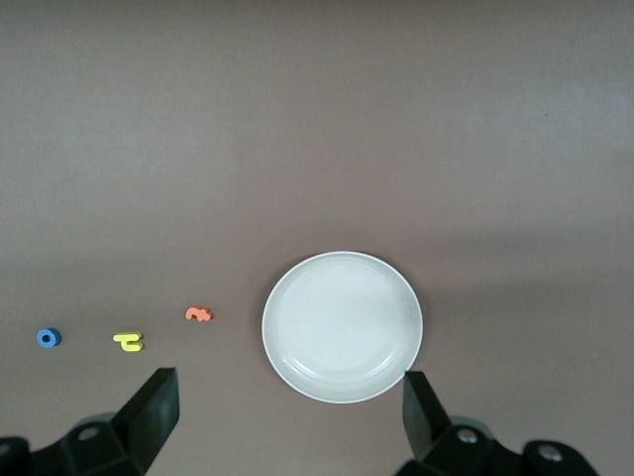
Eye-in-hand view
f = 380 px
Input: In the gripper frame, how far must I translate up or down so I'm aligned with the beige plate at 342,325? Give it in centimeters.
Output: 8.8 cm down
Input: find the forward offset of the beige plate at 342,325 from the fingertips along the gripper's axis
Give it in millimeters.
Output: 320 mm
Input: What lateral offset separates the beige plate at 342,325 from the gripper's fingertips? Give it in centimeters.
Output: 4.3 cm right
